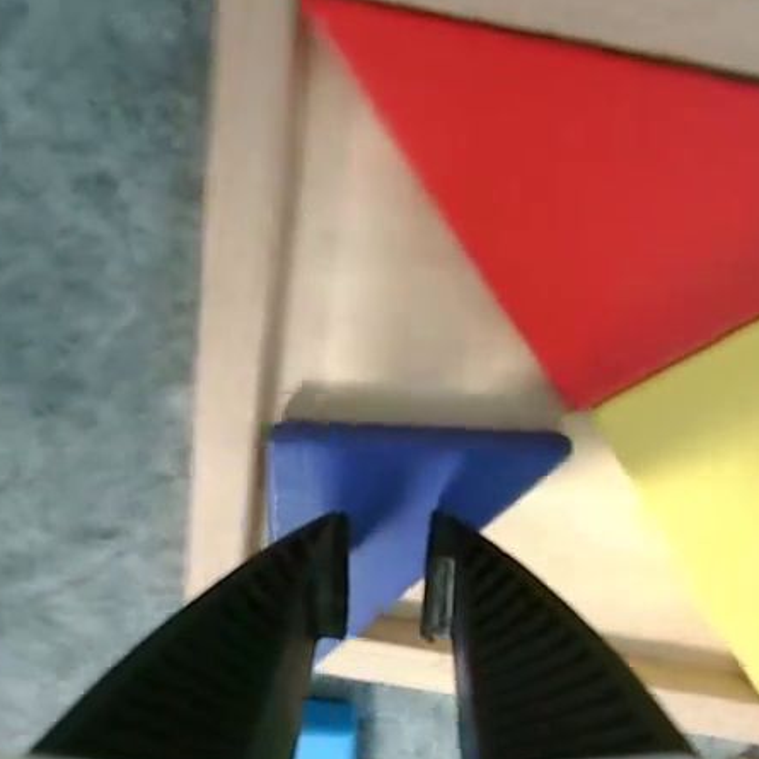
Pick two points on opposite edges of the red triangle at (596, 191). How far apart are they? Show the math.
Physical size ≈ 4.4 cm
Edges: (556, 382), (626, 57)
Apparent size = √((626 - 556)² + (382 - 57)²) = 332 px
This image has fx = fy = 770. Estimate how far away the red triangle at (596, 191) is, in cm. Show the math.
Depth = focal length · physical size / apparent size = 770 · 4.4 / 332 = 10.2 cm
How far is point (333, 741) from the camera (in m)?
0.15
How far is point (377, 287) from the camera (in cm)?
11.8
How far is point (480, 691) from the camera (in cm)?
9.0
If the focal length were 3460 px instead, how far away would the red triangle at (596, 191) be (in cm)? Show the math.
Depth = focal length · physical size / apparent size = 3460 · 4.4 / 332 = 45.9 cm
